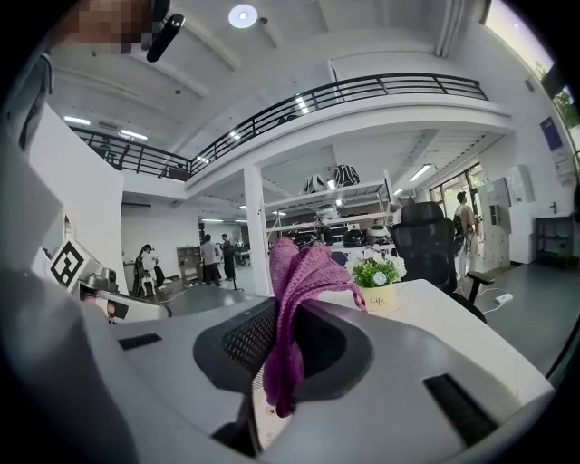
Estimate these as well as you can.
How far off is the cloth located at x=294, y=298 from whoever took this picture? Use centimeters. Number only.
9
need distance the cloth located at x=294, y=298 to the spot at x=175, y=243
Use centimeters. Number only.
499
Give me the range from the camera to the spot at x=192, y=148. Use centimeters. Number only.
375
camera to the spot at x=344, y=157 distance pls
Use centimeters. Number only.
250
The spot at x=302, y=112 is how far from the camera? Use centimeters. Number only.
211
Work out how far the spot at x=175, y=243 is from the camera's viewpoint. Use centimeters. Number only.
360
How much more distant from the viewpoint is the spot at x=243, y=168 than the spot at x=355, y=132? Use centimeters. Number only.
79
What's the range from the camera to the spot at x=180, y=130? Use centimeters. Number only.
312
